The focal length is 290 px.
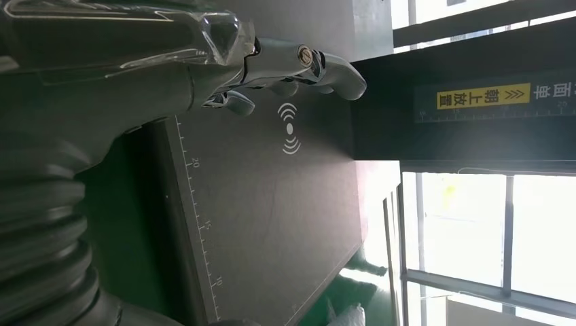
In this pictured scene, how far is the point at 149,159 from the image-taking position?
197 mm

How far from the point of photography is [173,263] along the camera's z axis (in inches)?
8.54

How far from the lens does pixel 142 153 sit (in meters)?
0.20

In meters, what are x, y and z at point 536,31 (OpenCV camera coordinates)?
(0.267, -0.145, 0.313)

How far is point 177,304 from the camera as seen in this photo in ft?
0.74

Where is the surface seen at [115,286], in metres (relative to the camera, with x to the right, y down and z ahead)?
(-0.112, 0.078, 0.187)

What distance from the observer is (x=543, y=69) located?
317 millimetres

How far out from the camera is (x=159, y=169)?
0.20 meters

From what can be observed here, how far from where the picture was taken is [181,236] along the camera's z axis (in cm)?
21.2

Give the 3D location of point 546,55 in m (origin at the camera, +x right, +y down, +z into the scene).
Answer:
(0.277, -0.119, 0.313)

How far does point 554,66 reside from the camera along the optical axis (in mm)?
311

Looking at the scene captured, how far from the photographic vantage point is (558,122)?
0.32m
